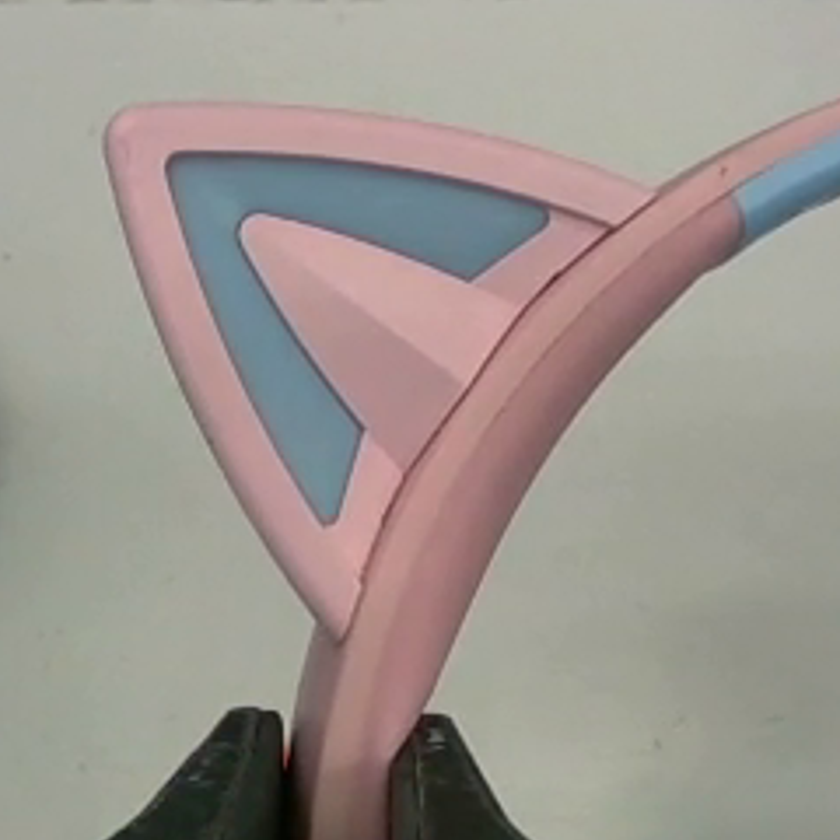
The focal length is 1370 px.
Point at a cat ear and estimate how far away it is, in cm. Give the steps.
Location: (337, 264)
Endpoints: (108, 143), (463, 393)
Size in the image = sqrt((463 - 108)**2 + (393 - 143)**2) = 434 px
True size ~ 4.6 cm
Distance from the camera = focal length * true size / size in the image = 1370 * 4.6 / 434 = 14.5 cm
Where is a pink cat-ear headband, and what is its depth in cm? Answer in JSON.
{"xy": [393, 306], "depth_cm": 13.8}
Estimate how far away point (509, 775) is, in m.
0.602
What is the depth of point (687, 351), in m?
0.693
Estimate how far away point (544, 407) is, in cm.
13.5
